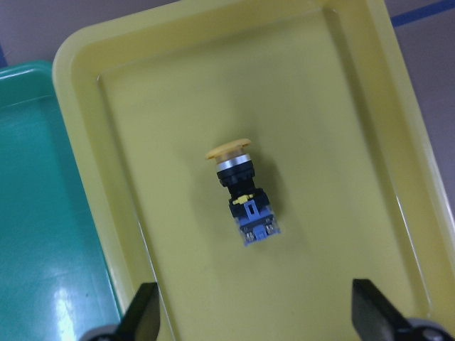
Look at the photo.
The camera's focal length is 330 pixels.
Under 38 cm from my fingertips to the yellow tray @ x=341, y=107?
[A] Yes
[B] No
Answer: A
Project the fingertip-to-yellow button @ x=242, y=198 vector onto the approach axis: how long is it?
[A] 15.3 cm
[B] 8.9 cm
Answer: B
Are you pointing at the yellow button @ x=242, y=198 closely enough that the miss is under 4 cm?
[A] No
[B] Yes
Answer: B
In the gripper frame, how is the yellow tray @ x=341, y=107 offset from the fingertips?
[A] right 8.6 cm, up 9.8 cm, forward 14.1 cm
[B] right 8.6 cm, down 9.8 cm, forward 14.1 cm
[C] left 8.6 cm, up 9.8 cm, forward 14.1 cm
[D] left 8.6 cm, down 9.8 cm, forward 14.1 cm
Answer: A
